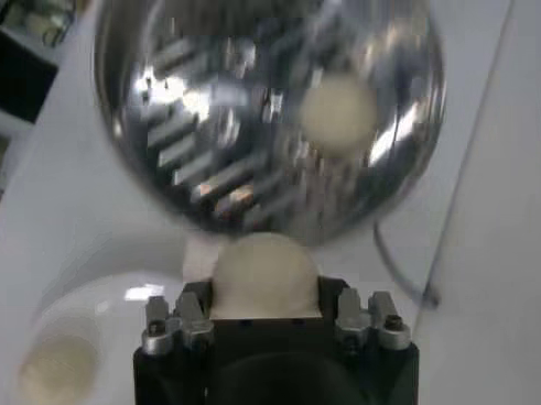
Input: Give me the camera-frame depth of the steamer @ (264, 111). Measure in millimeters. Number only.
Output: 373
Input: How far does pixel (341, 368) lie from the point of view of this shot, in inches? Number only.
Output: 5.4
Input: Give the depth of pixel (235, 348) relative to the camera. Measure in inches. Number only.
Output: 5.9
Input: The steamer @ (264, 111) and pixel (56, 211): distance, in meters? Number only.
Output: 0.310
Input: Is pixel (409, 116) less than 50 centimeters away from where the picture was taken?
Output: yep
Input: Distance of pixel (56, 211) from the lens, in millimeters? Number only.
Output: 466
